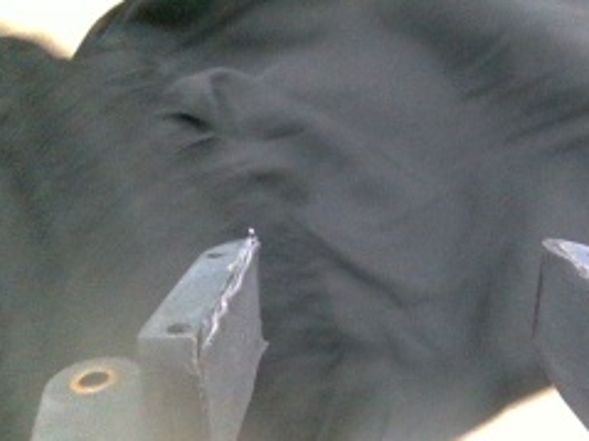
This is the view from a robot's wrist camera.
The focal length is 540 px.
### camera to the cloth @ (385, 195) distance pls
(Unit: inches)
Estimated at 7.6 in.

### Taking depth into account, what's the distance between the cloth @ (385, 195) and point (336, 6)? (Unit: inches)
They're about 4.5 in apart.

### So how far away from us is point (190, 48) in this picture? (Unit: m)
Close to 0.270 m.

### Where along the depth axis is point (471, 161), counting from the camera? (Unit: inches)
Roughly 7.7 in.

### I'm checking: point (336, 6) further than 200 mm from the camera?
yes

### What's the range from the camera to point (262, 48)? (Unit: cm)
26.1 cm.

